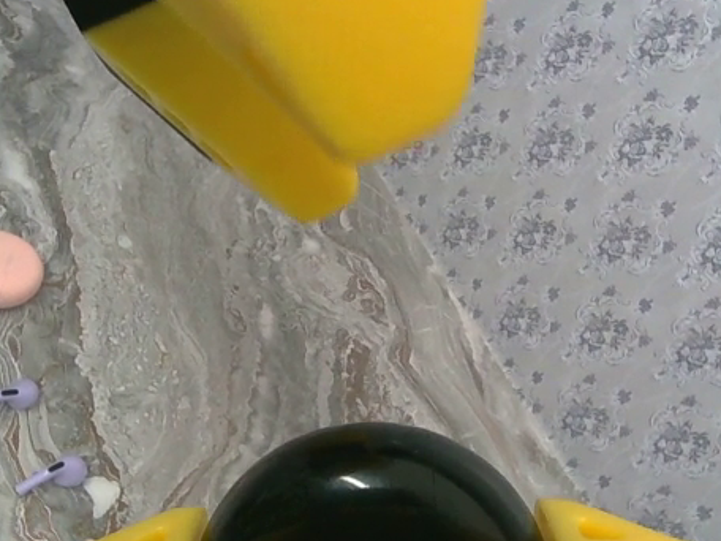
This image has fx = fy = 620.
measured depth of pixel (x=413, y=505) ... 7.1cm.
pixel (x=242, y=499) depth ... 7.7cm.
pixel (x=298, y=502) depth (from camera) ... 7.2cm.
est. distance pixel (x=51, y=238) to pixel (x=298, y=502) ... 37.8cm.
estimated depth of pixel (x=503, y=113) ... 63.4cm.
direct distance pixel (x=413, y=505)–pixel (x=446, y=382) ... 49.0cm.
